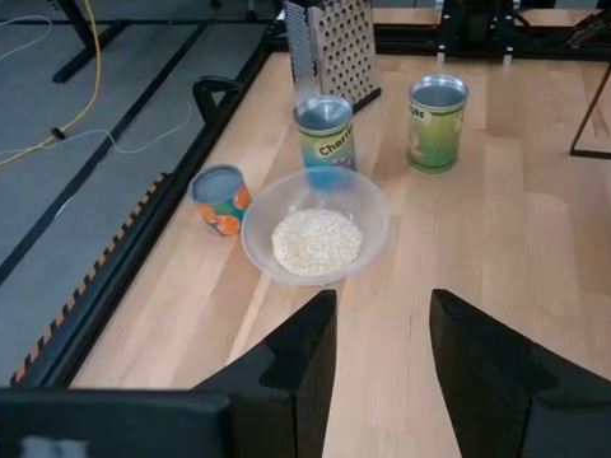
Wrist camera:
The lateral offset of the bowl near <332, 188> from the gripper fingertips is 2.5 cm left.
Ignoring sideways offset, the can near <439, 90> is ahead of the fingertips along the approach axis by 41.6 cm.
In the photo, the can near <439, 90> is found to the right of the gripper.
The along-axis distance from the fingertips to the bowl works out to 37.8 cm.
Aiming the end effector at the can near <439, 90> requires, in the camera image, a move up.
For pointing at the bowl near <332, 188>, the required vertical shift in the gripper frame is down.
